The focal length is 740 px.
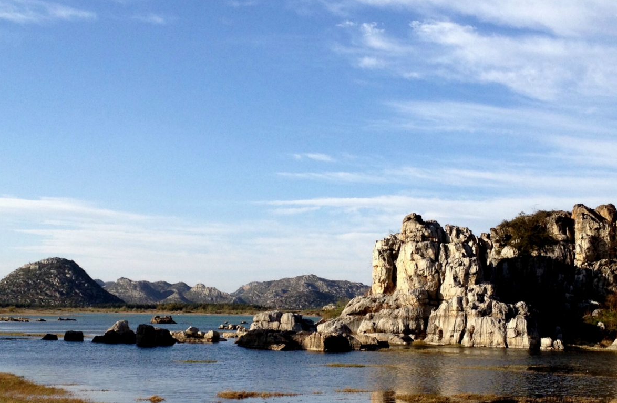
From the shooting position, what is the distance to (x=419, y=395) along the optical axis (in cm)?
4342

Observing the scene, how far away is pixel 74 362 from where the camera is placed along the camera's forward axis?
65.0 meters

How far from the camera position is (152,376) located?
2176 inches

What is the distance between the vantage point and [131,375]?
182 ft

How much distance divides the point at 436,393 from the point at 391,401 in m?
4.82

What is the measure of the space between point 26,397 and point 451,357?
49.0m

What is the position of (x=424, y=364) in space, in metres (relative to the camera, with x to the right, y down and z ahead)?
(10.81, 15.21, 67.82)

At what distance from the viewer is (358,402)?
4134 centimetres

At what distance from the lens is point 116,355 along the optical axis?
2969 inches

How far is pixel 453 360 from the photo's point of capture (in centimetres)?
7278

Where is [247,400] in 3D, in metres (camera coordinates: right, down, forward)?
(-3.48, 11.40, 41.73)

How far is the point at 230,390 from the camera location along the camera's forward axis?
46421 millimetres

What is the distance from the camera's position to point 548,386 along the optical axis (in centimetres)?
4950

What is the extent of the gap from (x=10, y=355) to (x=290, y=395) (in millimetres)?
39191

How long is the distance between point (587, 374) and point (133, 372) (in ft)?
119

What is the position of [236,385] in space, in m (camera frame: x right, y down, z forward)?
(-4.98, 12.79, 50.63)
